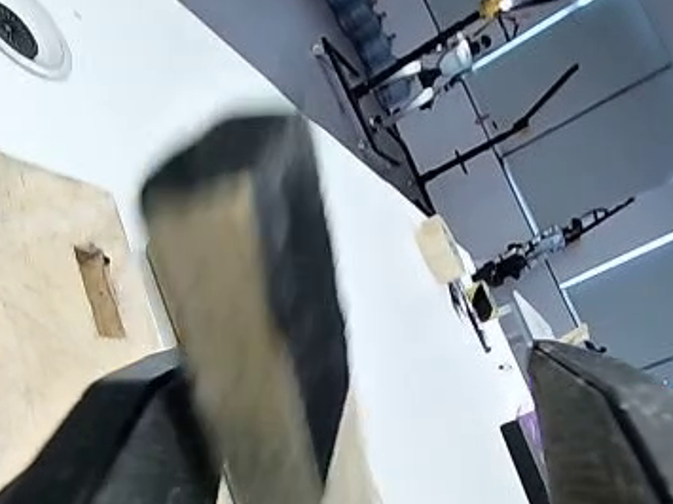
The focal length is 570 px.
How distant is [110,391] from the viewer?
74 mm

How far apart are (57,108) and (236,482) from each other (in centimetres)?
27.2

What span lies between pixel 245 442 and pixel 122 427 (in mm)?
16

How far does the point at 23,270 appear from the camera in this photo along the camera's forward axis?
20.1cm

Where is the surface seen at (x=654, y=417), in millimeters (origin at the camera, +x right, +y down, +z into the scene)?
(37, 19, 62)

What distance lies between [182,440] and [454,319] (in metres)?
0.868

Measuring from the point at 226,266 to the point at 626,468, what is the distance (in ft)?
0.166

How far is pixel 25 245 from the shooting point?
20.7 centimetres

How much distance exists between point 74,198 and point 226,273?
0.645 ft

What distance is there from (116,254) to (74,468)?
194 millimetres

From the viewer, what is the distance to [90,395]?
0.073 metres

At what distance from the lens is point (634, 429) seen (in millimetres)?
61

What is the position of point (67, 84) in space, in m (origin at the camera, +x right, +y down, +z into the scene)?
(-0.133, -0.082, 0.320)

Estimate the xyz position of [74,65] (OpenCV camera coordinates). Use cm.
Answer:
(-13.5, -9.5, 33.5)

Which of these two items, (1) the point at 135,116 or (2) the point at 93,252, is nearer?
(2) the point at 93,252

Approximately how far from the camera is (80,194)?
0.244m

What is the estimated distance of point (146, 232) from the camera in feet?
0.221

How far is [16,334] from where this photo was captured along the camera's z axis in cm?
18.5

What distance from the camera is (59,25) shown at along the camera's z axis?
341mm
